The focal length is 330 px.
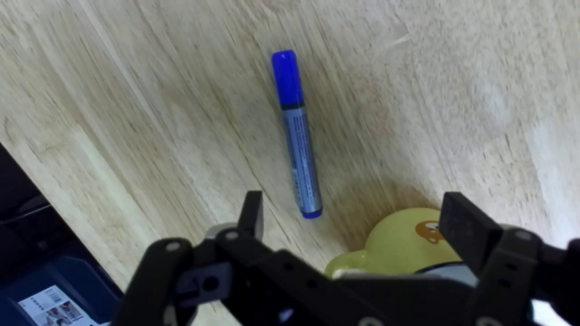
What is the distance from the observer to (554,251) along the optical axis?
0.114 m

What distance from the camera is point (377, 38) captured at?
232mm

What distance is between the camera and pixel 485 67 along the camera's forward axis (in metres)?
0.236

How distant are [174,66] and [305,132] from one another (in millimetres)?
109

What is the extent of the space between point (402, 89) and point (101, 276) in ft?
1.998

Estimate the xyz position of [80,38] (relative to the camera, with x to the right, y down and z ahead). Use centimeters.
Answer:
(-15.4, -9.3, 24.4)

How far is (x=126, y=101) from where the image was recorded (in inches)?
10.13

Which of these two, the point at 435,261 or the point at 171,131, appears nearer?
the point at 435,261

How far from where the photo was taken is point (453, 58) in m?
0.235

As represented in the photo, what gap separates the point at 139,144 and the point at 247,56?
113 millimetres

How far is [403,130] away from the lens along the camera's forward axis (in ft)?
0.831

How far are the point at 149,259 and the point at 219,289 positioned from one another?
1.08 inches

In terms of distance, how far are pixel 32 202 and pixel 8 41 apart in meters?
0.519

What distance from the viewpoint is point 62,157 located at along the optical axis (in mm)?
277

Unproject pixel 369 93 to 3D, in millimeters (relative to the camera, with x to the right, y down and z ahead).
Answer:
(57, -53, 245)

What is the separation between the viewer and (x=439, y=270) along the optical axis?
0.193 m

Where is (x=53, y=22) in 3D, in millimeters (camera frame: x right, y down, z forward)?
(-172, -103, 241)

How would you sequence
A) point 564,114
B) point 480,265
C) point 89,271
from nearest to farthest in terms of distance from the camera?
point 480,265 < point 564,114 < point 89,271

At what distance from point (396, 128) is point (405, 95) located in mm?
25

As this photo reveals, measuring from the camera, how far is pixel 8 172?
0.707 meters

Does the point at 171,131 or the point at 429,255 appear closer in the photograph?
the point at 429,255

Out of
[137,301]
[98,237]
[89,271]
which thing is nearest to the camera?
[137,301]
